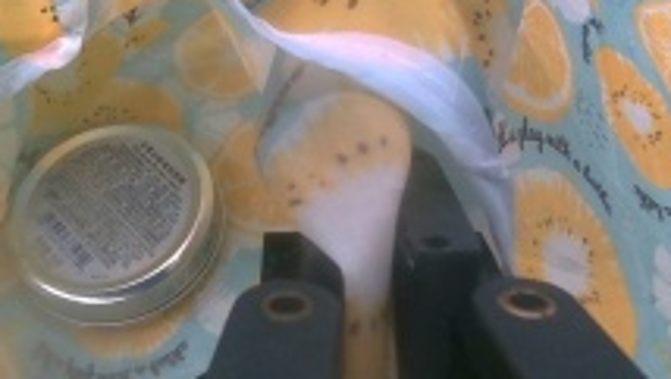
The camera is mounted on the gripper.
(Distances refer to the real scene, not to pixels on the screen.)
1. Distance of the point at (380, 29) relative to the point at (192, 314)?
0.132 m
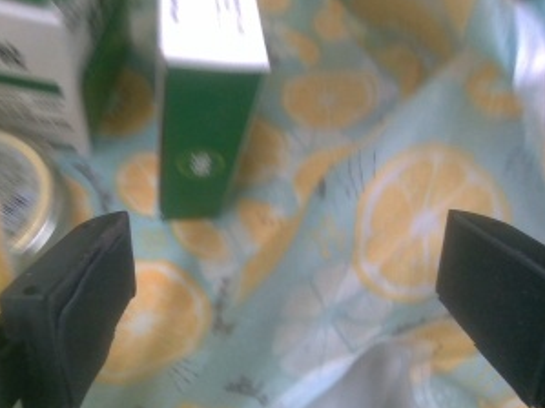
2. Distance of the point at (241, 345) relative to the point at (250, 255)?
0.039 m
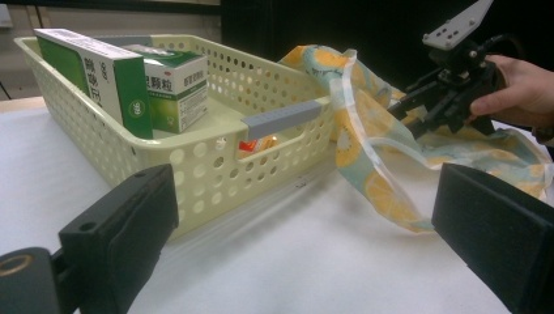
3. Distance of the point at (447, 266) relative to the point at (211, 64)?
0.369 m
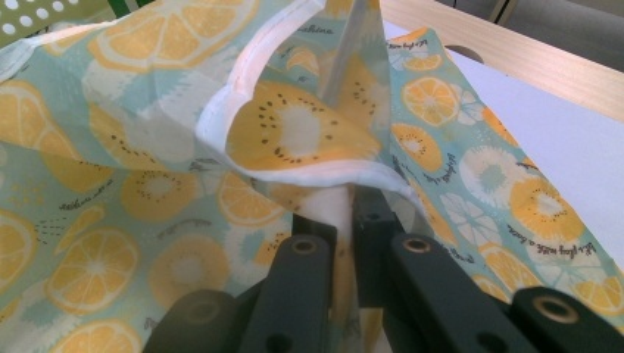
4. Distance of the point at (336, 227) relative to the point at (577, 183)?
0.228 m
